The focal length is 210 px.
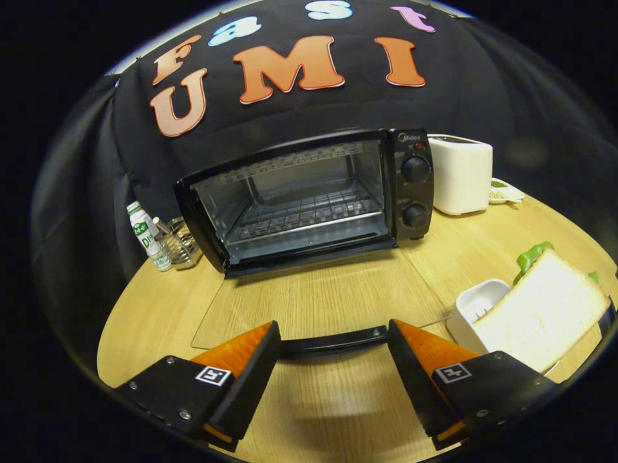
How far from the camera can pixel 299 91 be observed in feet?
1.699

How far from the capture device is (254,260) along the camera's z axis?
29.3 cm

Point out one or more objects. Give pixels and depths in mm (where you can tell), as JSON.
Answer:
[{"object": "small dish", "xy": [504, 191], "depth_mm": 338}, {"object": "white bottle", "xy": [147, 235]}, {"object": "black toaster oven", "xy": [307, 196], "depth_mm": 438}, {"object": "white dish", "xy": [477, 309]}, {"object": "wire holder", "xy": [180, 244]}, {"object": "white toaster", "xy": [461, 173], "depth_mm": 277}]

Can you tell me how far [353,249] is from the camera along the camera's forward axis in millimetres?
280

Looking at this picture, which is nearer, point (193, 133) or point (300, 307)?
point (300, 307)

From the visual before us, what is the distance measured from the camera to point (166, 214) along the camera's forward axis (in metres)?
0.791

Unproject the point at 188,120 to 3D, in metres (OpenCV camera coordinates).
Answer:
(-0.452, -0.465, 0.572)

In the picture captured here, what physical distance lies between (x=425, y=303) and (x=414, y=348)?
0.446 feet

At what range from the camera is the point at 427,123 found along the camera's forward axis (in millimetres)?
544

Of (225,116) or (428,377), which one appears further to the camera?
(225,116)

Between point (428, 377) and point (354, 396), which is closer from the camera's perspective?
point (428, 377)

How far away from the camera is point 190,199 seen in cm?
24.2

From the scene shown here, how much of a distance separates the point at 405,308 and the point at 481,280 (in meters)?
0.119

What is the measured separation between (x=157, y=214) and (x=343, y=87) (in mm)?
942

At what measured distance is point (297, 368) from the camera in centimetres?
16.6

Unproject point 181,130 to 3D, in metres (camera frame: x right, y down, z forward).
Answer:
(-0.488, -0.435, 0.592)

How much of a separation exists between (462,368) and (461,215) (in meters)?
0.387

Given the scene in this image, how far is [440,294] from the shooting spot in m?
0.206
